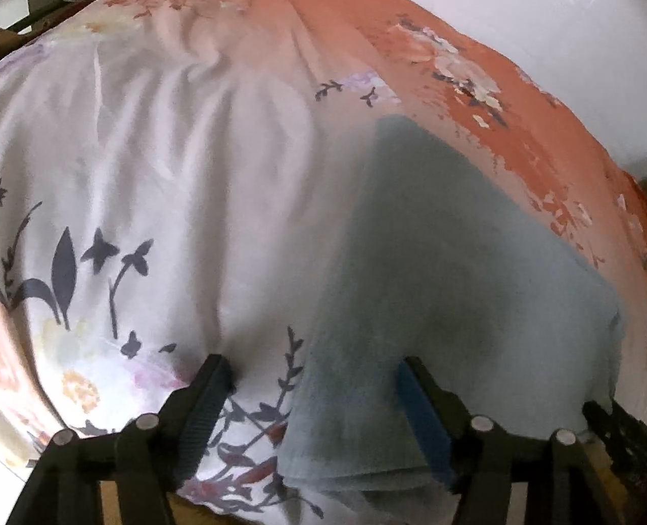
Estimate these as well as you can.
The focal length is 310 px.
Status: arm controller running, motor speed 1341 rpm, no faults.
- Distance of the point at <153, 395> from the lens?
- 0.10m
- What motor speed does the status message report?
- The reported motor speed is 1341 rpm.
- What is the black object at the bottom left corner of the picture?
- A gripper jaw
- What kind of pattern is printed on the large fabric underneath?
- Flowers and leafy stems
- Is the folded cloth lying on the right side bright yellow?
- No, the folded cloth is a grey-green colour.
